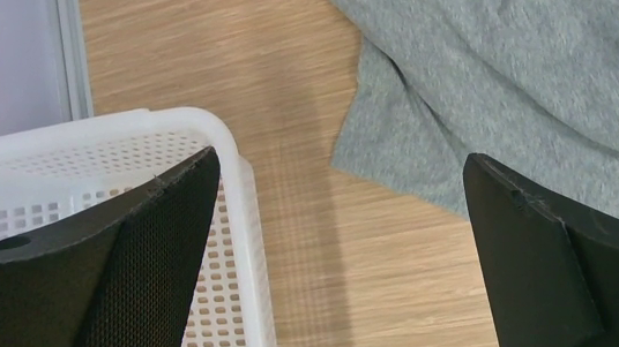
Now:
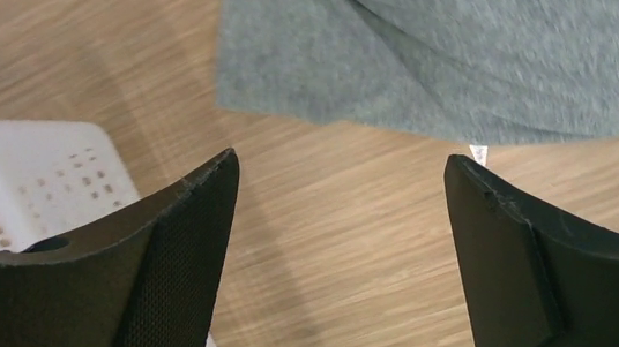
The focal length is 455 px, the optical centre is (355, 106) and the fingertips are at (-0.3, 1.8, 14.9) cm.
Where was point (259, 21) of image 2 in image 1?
[374, 118]
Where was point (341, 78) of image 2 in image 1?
[418, 167]
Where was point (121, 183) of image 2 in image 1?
[250, 206]
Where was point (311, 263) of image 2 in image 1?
[365, 296]
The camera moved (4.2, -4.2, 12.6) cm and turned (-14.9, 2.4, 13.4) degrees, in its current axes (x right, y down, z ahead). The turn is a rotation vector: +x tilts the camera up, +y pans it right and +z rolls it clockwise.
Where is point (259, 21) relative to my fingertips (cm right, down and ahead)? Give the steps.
Match in image 1: (374, 118)
Lens distortion: small
Without the rotation = (374, 118) rotated by (14.9, -2.4, -13.4) degrees = (343, -4)
Disparity in x = 343 - 259 = 84 px
Pixels from centre = 343 - 355 = -12 px
Depth = (focal length · move right - pixels from centre · move ahead) / disparity = (455 · 4.2 - (-12) · 12.6) / 84 = (1911 - (-151.2)) / 84 = 2062.2 / 84 = 24.5 cm
Right of the camera = (x - centre x) · depth / focal length = (259 - 355) · 24.5 / 455 = -5.2 cm
Down from the camera = (y - centre y) · depth / focal length = (21 - 106) · 24.5 / 455 = -4.6 cm
From the fingertips = (right, down, depth) - fingertips = (-5.2, -4.6, 24.5) - (-0.3, 1.8, 14.9) = (-4.9, -6.4, 9.6) cm
Between the fingers? no
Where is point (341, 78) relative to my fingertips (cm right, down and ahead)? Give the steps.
Match in image 1: (418, 167)
Lens distortion: small
Without the rotation = (418, 167) rotated by (14.9, -2.4, -13.4) degrees = (397, 35)
Disparity in x = 397 - 341 = 56 px
Pixels from centre = 397 - 355 = 42 px
Depth = (focal length · move right - pixels from centre · move ahead) / disparity = (455 · 4.2 - 42 · 12.6) / 56 = (1911 - 529.2) / 56 = 1381.8 / 56 = 24.7 cm
Right of the camera = (x - centre x) · depth / focal length = (341 - 355) · 24.7 / 455 = -0.8 cm
Down from the camera = (y - centre y) · depth / focal length = (78 - 106) · 24.7 / 455 = -1.5 cm
From the fingertips = (right, down, depth) - fingertips = (-0.8, -1.5, 24.7) - (-0.3, 1.8, 14.9) = (-0.5, -3.3, 9.8) cm
Between the fingers? no
